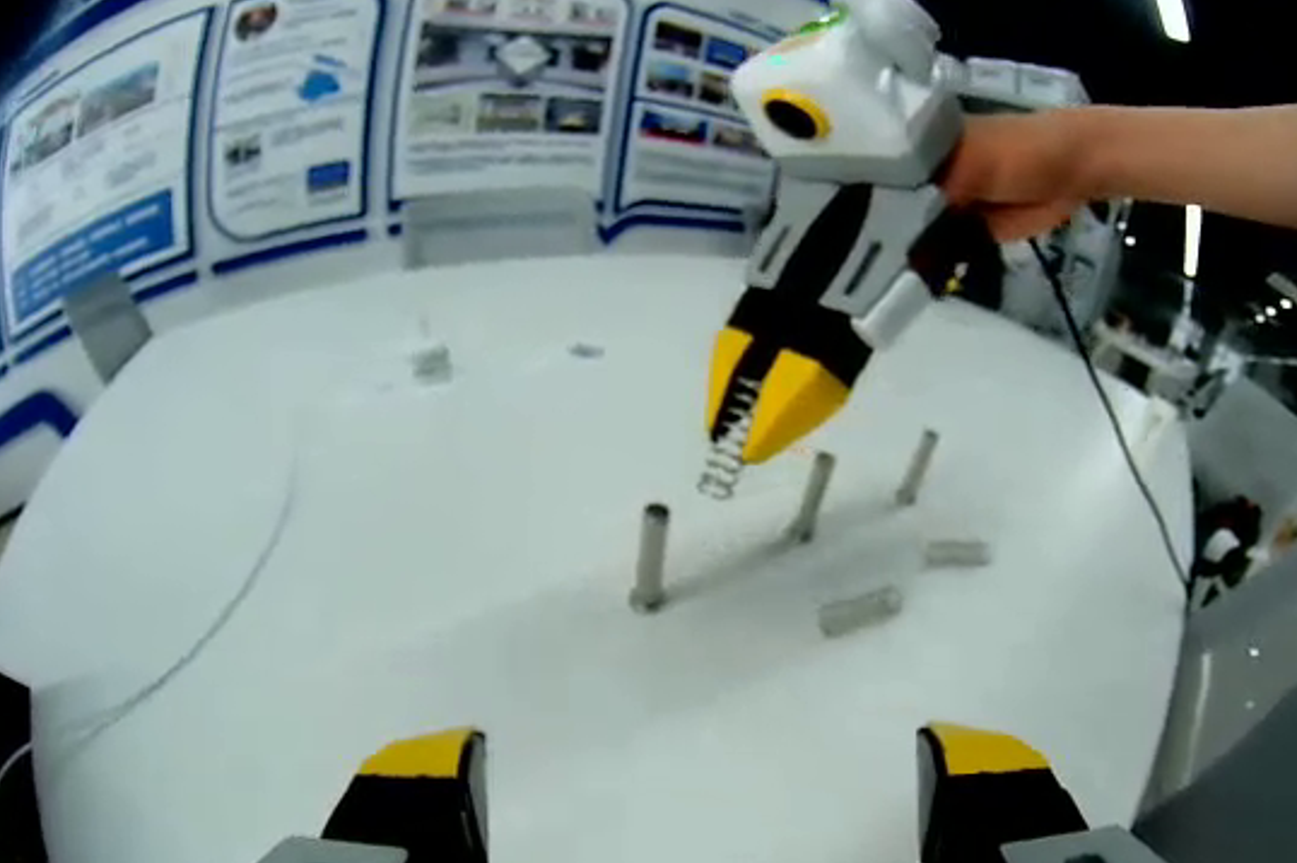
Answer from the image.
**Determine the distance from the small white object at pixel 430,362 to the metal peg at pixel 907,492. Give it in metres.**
0.412 meters

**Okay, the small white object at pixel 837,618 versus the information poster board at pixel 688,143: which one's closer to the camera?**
the small white object

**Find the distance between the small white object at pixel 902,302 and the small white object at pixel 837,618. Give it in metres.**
0.158 meters

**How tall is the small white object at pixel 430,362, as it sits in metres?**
0.037 meters

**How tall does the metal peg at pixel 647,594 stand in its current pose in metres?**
0.058 meters

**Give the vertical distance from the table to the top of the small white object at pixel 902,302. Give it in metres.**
0.172 meters

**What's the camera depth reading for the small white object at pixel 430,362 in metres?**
0.399 meters

